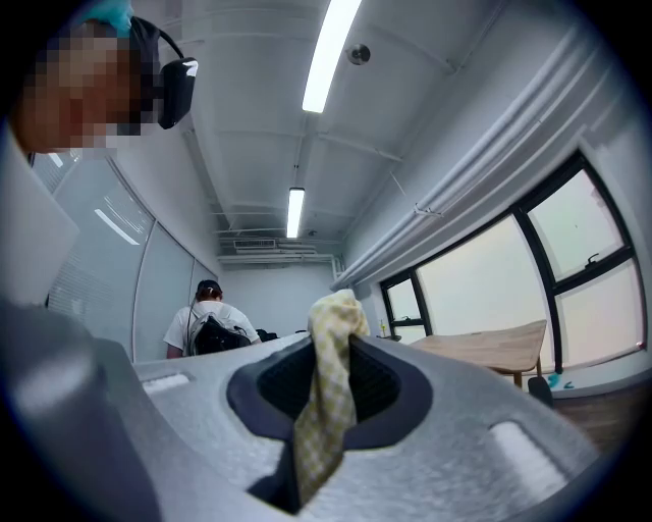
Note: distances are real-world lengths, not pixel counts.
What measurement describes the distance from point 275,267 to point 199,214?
2.254m

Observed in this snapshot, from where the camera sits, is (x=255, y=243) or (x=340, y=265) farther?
(x=340, y=265)

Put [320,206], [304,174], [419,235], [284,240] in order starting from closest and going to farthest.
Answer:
[419,235] < [304,174] < [320,206] < [284,240]

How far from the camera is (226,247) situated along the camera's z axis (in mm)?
3813

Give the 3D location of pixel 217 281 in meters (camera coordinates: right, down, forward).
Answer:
(-2.671, 0.593, 3.283)

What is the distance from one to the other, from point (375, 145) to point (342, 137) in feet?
1.750

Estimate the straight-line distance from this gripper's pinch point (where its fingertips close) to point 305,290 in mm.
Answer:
4010

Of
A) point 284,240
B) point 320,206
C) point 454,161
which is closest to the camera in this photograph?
point 454,161

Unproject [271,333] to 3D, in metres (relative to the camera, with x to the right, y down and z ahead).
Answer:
(-1.167, 1.602, 2.947)

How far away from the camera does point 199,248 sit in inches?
97.56

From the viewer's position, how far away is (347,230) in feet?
12.910

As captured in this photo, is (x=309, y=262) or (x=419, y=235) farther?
(x=309, y=262)

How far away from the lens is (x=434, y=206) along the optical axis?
1.315 meters

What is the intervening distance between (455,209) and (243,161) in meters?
3.083

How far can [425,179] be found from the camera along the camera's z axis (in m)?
1.702

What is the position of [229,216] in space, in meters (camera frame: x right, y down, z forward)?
(-2.130, -0.897, 2.997)

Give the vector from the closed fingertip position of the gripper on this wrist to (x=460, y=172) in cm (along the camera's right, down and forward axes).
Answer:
(108.4, -73.6, 81.0)

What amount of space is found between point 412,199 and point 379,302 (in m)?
2.205

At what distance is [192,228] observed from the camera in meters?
2.203

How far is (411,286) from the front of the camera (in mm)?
2605

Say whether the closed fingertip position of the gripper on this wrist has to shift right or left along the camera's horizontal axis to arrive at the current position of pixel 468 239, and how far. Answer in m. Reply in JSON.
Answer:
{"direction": "right", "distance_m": 1.795}

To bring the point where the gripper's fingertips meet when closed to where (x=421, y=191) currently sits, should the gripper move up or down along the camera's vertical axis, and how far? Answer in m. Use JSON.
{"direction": "up", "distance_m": 0.943}

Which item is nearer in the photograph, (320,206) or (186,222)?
(186,222)

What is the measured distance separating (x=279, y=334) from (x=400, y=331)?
272.4 cm

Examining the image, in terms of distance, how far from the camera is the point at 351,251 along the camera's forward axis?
384.5 cm

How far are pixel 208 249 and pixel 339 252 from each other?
11.009 ft

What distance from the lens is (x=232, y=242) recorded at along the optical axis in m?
3.727
